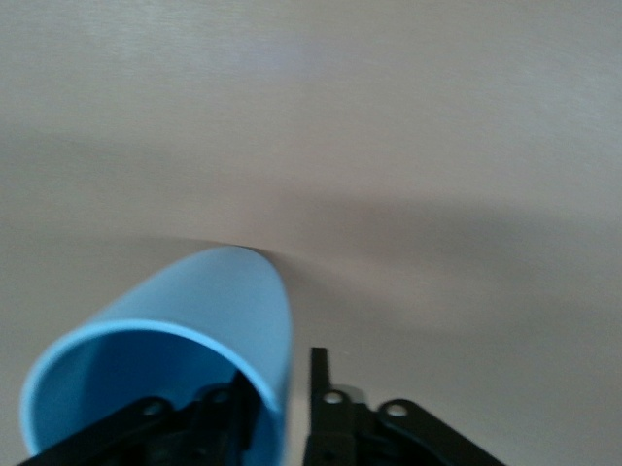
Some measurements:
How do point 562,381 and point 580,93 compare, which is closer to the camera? point 580,93
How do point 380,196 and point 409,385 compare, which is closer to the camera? point 380,196
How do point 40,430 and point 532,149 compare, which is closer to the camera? point 40,430
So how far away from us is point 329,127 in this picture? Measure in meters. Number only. 0.183
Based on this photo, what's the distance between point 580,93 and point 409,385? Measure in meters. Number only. 0.178
